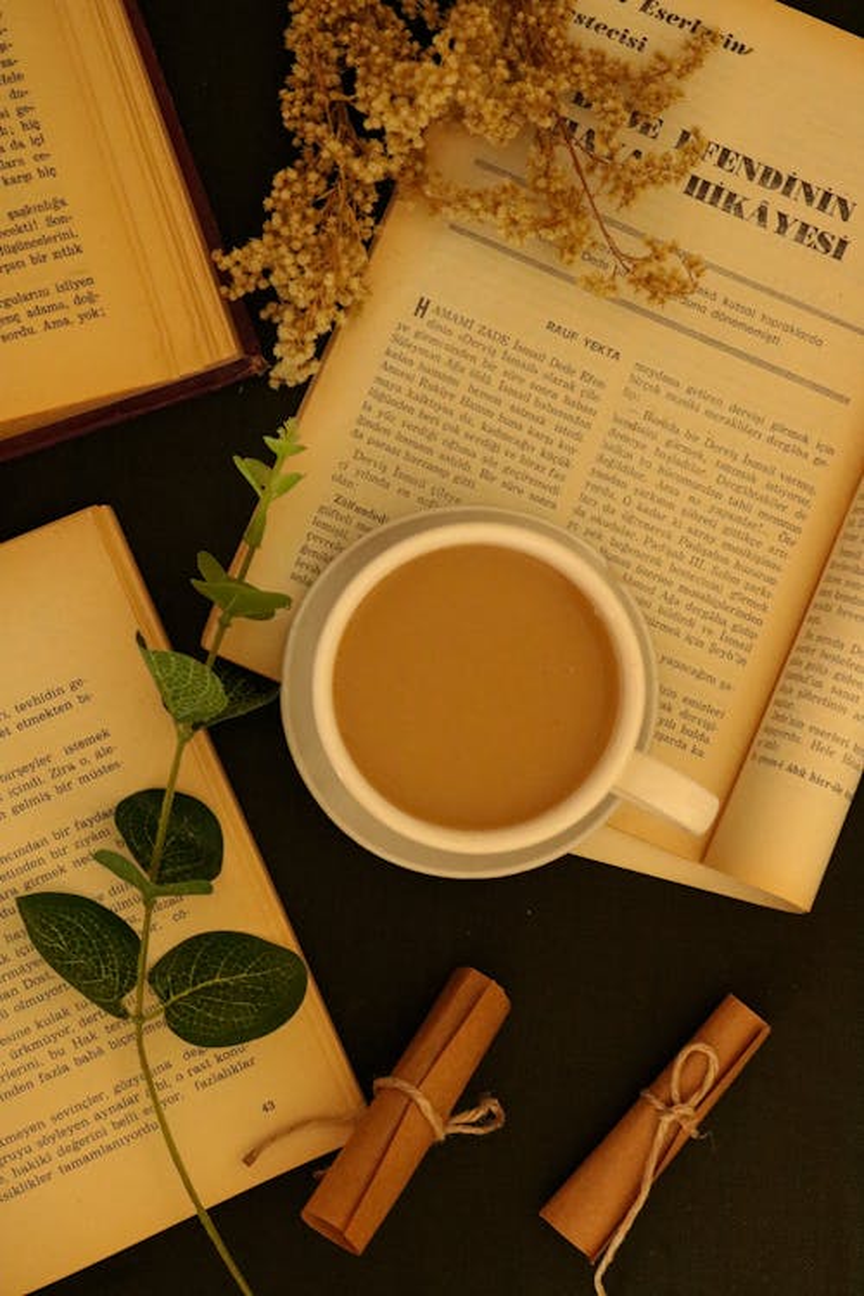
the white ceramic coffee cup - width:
98mm
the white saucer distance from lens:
504mm
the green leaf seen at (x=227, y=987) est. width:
32mm
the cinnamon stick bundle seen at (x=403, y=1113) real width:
20mm
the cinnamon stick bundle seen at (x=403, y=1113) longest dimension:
89mm
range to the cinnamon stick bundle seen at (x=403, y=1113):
507mm
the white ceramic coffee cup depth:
487mm
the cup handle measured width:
13mm
